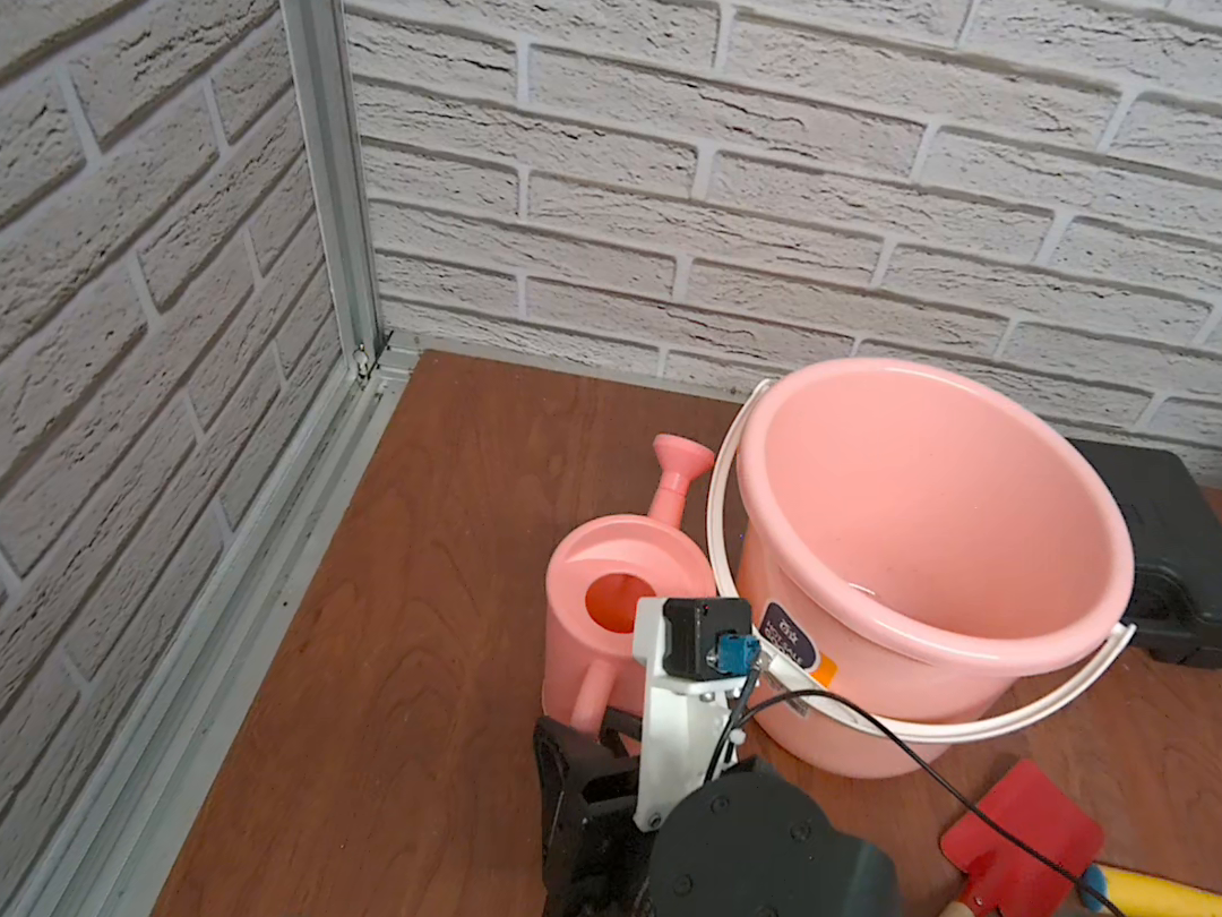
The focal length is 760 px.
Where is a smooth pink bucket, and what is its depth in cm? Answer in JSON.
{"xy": [940, 550], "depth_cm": 52.9}
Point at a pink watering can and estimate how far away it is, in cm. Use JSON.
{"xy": [624, 559], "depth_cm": 44.0}
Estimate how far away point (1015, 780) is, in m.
0.501
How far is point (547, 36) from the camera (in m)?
0.582
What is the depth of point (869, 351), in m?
0.744
